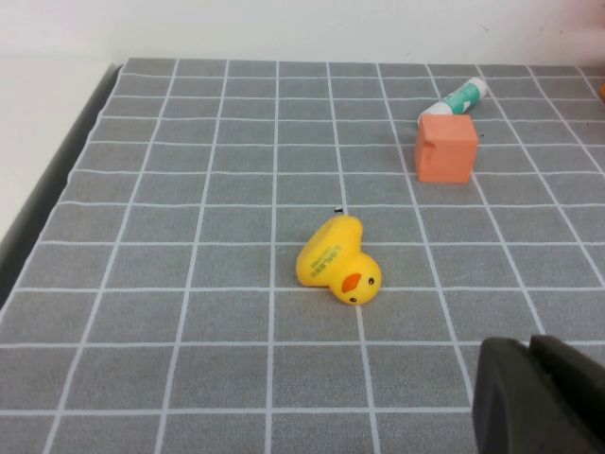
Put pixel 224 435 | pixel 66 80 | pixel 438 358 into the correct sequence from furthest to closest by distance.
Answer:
pixel 66 80 → pixel 438 358 → pixel 224 435

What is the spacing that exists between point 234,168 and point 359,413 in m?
0.220

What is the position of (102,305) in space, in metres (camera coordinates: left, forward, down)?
(0.111, 0.323, 0.040)

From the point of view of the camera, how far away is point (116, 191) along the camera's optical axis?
15.90 inches

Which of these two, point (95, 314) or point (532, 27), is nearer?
point (95, 314)

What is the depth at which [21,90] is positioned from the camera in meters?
0.518

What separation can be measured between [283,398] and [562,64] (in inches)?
18.71

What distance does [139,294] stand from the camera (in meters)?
0.329

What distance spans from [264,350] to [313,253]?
5.8cm

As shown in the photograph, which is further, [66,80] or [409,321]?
[66,80]

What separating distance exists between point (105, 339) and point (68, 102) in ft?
0.916

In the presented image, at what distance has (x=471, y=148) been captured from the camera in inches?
15.71

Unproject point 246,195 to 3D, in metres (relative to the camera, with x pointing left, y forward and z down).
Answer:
(0.038, 0.403, -0.028)

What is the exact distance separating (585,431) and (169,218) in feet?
1.087

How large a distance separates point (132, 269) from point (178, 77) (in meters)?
0.261

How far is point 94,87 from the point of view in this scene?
529 mm

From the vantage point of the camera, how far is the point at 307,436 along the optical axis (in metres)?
0.263

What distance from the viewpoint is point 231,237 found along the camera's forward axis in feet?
1.208

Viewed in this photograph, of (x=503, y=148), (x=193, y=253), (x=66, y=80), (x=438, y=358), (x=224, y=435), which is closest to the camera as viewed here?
(x=224, y=435)

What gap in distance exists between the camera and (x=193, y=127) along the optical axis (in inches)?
18.63

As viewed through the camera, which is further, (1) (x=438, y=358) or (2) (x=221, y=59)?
(2) (x=221, y=59)

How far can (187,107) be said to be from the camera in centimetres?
49.9

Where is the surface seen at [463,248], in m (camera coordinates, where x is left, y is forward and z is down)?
(-0.104, 0.364, 0.009)
